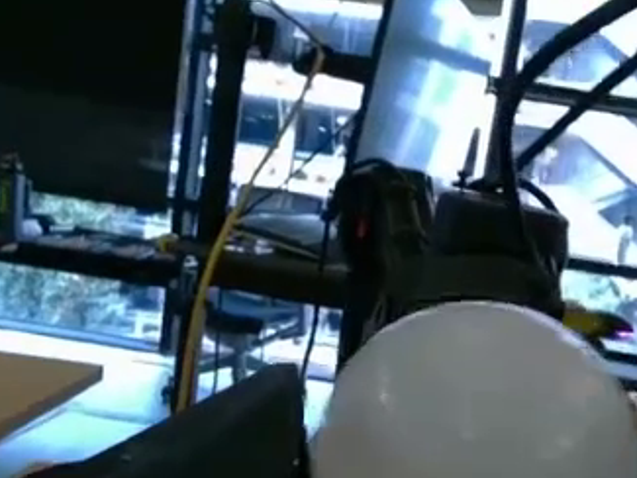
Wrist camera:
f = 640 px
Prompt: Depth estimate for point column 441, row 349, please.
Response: I'd say 11.0 cm.

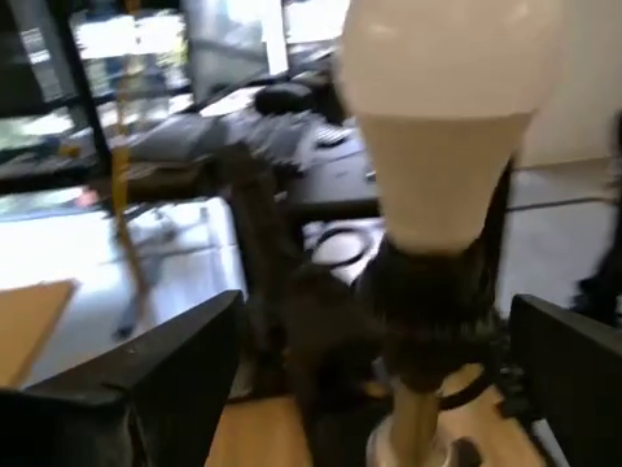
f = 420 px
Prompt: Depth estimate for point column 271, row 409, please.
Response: I'd say 69.5 cm.

